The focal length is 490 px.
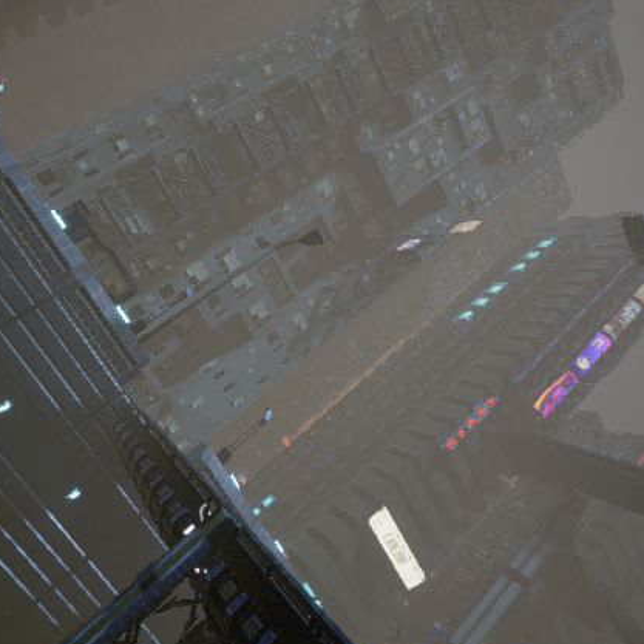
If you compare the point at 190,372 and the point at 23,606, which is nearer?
the point at 23,606

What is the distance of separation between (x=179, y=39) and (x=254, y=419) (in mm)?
56663

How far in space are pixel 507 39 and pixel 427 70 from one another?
16687 mm

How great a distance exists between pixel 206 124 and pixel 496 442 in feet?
151

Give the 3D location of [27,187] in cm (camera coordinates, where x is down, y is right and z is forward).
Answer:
(-642, -1410, 2170)

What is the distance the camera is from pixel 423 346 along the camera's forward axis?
6584 centimetres

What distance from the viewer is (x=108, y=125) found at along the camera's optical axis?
3815cm

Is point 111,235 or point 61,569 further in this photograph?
point 111,235

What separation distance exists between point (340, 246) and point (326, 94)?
1589cm

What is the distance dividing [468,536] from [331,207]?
48583mm

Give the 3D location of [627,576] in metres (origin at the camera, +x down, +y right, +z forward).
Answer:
(34.05, 40.44, 74.39)

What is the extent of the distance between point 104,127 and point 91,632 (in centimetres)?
3706

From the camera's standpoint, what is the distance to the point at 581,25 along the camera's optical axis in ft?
206

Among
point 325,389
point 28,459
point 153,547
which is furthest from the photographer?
point 325,389

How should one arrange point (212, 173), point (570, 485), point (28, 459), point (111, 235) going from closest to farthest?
point (28, 459) → point (111, 235) → point (212, 173) → point (570, 485)

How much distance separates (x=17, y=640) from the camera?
23118 mm

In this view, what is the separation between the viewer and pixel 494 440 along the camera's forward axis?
58955mm

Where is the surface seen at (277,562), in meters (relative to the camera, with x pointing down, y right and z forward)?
(5.14, -1.03, 10.84)

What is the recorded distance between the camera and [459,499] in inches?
2311

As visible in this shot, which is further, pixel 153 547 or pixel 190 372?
pixel 190 372

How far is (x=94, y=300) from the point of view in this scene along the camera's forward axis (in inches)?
932

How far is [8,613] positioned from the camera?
2277 centimetres

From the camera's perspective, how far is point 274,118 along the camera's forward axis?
40351 millimetres
